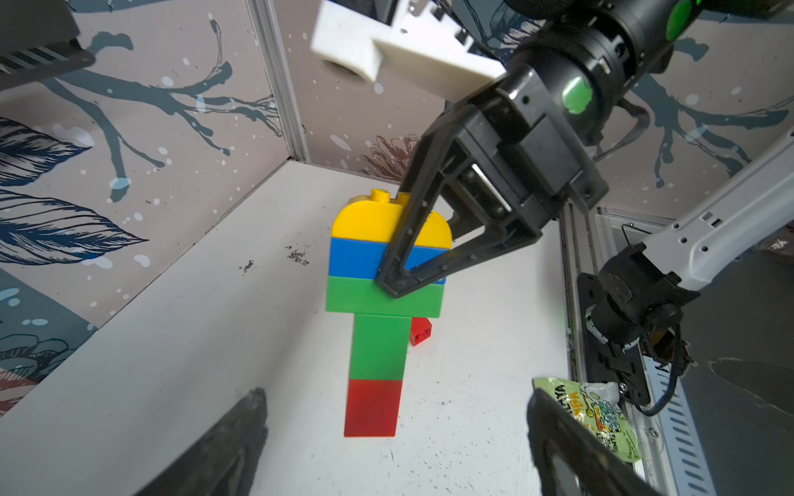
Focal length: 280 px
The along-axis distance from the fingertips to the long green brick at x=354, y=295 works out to 57mm.
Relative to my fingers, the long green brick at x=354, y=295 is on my left.
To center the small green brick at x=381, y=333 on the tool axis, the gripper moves 7mm to the left and 24mm down.
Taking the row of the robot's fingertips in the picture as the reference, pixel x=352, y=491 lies below it.
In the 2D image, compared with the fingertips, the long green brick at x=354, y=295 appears higher.
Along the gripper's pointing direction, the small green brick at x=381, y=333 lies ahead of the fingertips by 55mm.
